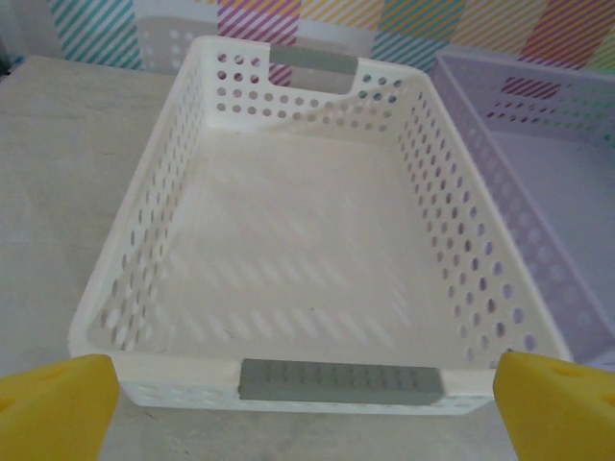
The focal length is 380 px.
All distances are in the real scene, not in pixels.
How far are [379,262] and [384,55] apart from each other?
0.28 m

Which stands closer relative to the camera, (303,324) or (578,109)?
(303,324)

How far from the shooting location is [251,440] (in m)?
0.20

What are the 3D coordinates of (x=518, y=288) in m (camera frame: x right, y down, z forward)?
(0.112, 0.029, 0.194)

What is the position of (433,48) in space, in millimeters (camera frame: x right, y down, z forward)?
(153, -213, 435)

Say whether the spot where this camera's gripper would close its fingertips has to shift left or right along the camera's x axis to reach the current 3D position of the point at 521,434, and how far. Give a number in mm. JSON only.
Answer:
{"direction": "right", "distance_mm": 49}

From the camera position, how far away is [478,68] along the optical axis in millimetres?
401

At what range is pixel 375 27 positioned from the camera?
0.42 meters

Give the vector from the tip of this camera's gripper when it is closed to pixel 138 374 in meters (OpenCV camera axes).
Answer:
(-0.059, 0.015, 0.040)

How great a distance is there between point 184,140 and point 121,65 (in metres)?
0.24

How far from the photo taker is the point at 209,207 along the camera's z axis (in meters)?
0.30

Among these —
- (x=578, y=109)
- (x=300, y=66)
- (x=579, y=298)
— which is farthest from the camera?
(x=578, y=109)

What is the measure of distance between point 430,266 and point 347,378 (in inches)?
6.45

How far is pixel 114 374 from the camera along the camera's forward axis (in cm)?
9.5

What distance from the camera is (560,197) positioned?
0.39 metres

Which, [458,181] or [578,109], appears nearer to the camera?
[458,181]

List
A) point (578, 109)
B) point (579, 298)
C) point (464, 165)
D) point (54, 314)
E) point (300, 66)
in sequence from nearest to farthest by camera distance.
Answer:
point (579, 298), point (54, 314), point (464, 165), point (300, 66), point (578, 109)

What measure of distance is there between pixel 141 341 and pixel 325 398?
0.392 ft

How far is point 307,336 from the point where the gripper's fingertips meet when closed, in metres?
0.15

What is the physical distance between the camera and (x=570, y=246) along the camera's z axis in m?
0.34

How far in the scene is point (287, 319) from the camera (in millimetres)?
244

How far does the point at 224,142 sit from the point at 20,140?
174 mm

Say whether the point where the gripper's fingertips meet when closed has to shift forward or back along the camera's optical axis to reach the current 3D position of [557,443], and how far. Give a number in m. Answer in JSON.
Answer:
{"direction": "back", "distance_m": 0.020}

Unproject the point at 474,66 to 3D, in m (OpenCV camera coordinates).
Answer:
(0.184, -0.176, 0.399)

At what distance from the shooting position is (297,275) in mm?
269

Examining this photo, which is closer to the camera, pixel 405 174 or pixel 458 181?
pixel 458 181

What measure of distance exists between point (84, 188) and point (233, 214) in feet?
0.40
